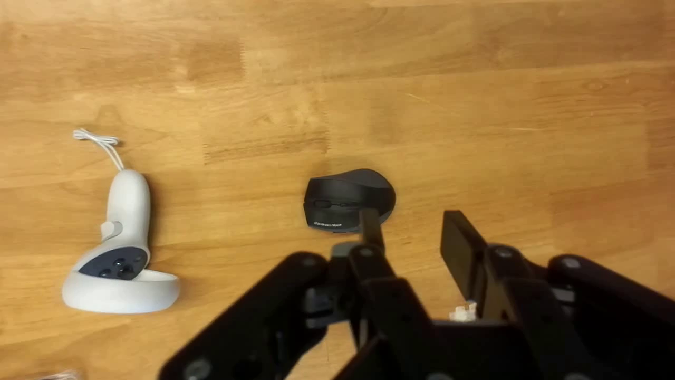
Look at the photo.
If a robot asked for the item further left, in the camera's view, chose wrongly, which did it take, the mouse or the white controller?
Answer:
the mouse
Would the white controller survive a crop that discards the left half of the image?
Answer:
no
